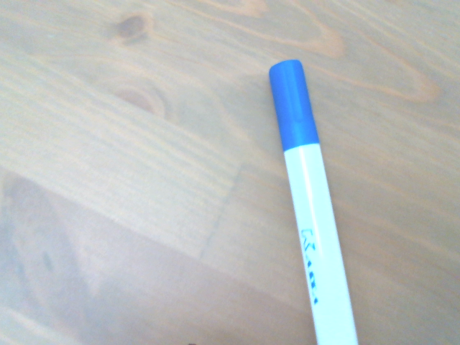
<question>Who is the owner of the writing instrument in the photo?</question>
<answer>The photo does not reveal who owns it.</answer>
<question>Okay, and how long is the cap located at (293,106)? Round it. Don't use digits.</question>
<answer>four centimetres</answer>
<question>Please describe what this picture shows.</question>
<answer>The picture shows a white marker with a blue cap lying on a wooden surface with visible grain and knots.</answer>
